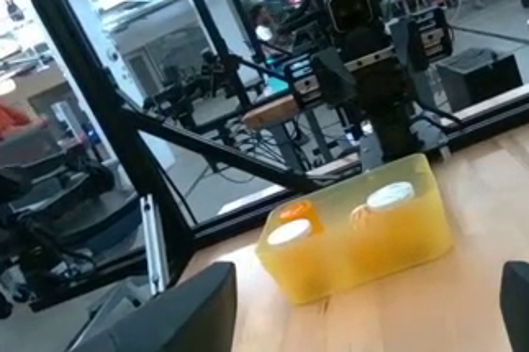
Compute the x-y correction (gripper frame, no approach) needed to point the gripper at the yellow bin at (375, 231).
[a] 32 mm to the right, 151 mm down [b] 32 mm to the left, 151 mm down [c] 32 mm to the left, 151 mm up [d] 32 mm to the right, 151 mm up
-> a
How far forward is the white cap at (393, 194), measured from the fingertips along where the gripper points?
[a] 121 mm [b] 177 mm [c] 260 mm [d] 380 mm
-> d
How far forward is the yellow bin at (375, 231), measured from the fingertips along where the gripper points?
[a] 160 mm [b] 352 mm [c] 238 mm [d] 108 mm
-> b
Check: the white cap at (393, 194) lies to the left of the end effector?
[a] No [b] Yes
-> a
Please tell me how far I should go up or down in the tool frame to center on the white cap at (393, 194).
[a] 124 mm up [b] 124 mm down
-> b
